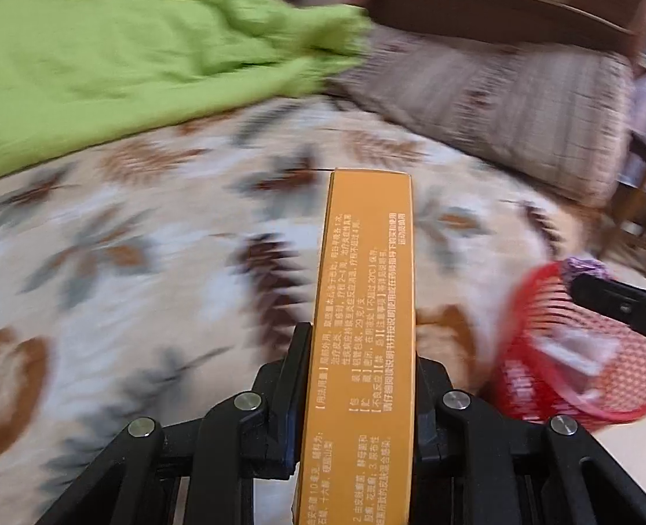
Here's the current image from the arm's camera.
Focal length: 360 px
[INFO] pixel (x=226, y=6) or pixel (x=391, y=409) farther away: Pixel (x=226, y=6).
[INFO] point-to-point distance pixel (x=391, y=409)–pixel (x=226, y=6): 79.2 centimeters.
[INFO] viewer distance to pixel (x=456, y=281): 34.0 centimeters.
